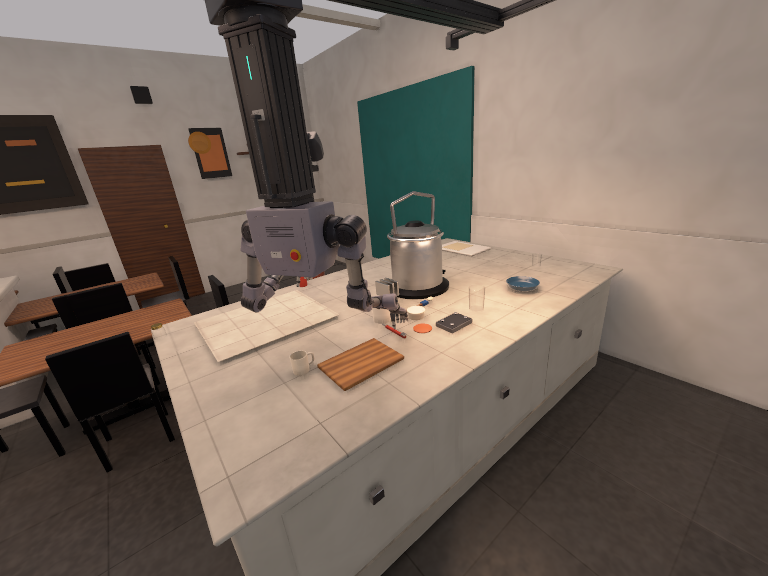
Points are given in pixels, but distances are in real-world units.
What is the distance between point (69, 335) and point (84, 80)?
3.510m

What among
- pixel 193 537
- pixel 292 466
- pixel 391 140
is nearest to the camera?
pixel 292 466

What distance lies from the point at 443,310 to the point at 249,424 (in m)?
1.293

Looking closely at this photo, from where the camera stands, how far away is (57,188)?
410.7 centimetres

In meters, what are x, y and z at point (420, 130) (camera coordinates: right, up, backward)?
(0.435, 1.879, -3.973)

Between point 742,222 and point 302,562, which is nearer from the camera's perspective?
point 302,562

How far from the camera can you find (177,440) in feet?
8.207

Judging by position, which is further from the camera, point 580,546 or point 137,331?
point 137,331

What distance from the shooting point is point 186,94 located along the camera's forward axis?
15.573ft

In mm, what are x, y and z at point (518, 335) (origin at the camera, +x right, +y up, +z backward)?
(724, -256, -1793)

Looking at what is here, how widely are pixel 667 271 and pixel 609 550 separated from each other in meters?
1.971

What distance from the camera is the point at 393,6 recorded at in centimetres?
131.9

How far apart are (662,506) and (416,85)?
4.200 metres

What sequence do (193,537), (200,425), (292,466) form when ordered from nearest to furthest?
(292,466) < (200,425) < (193,537)

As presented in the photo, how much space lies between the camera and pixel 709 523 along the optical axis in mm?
1683

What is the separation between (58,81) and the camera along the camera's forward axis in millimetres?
3963

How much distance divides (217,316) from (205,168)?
3.722m

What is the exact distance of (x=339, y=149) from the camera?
5.476 m

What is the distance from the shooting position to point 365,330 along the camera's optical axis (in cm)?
198.4

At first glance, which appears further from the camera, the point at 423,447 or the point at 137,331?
the point at 137,331

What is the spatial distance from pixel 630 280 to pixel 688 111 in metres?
1.225

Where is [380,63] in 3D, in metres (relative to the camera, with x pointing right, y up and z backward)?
(-0.044, 2.842, -4.217)

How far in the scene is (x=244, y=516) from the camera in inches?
38.81
